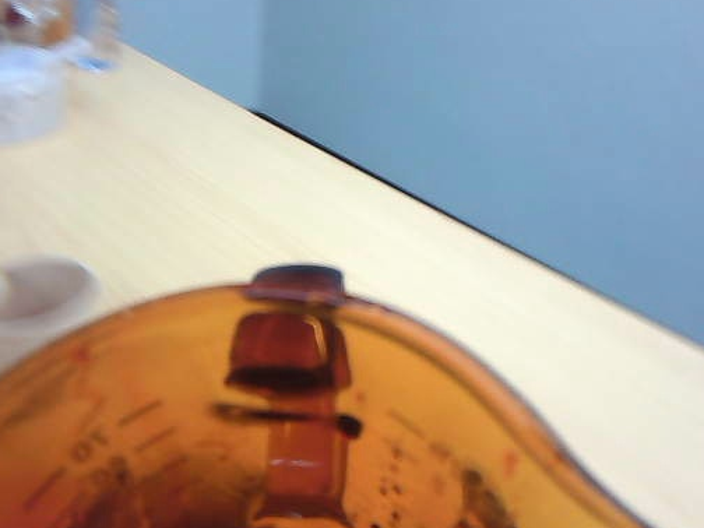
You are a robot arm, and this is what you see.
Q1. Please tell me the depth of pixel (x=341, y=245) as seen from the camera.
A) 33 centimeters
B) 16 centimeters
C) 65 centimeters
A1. C

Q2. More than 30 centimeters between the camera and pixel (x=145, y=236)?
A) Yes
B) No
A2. A

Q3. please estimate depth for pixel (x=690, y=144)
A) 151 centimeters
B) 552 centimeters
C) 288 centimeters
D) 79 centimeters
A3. A

